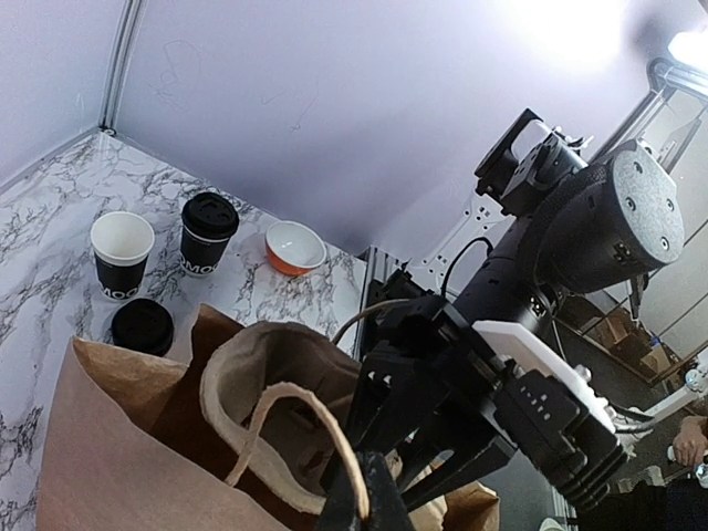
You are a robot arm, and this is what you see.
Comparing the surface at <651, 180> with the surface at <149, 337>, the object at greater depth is the surface at <149, 337>.
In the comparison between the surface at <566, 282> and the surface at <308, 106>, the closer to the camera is the surface at <566, 282>.
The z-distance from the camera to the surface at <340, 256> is eighty centimetres.
